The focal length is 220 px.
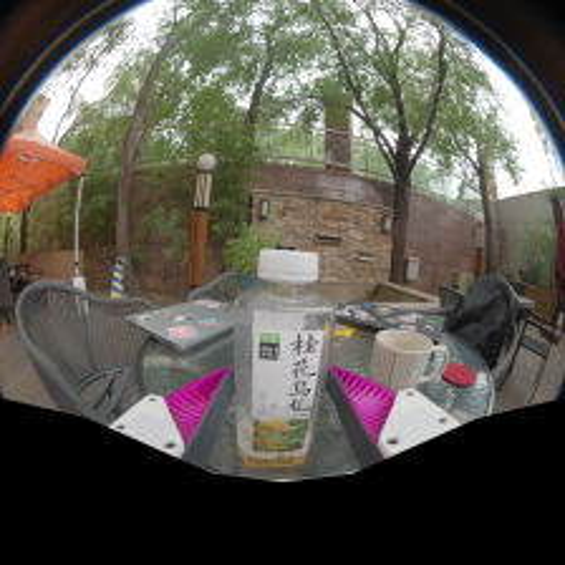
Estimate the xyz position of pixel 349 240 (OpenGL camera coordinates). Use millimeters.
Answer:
(1091, 674, -3530)

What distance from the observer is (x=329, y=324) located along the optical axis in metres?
0.128

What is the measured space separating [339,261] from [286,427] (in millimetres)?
3560

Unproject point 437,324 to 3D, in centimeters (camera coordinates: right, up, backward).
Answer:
(45.8, -12.8, -52.9)

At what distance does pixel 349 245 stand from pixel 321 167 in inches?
55.14

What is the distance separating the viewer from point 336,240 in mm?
3498

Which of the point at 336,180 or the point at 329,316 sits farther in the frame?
the point at 336,180

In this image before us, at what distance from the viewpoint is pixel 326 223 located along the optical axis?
3.437m

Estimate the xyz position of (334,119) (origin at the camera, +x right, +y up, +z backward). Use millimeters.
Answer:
(916, 2940, -3126)

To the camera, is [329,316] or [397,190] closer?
[329,316]

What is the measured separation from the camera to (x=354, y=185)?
340.6cm

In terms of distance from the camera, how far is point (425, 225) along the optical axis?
3.556 meters

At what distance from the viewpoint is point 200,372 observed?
311 mm

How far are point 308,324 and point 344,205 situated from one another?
3.686 metres

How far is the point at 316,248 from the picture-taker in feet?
11.397

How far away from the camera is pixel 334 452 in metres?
0.166

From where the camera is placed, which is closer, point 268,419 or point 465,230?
point 268,419

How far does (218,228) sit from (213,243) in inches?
8.61

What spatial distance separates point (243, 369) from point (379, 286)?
3.952 m

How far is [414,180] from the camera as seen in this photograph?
338.6 cm

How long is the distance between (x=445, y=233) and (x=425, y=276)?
1.112m
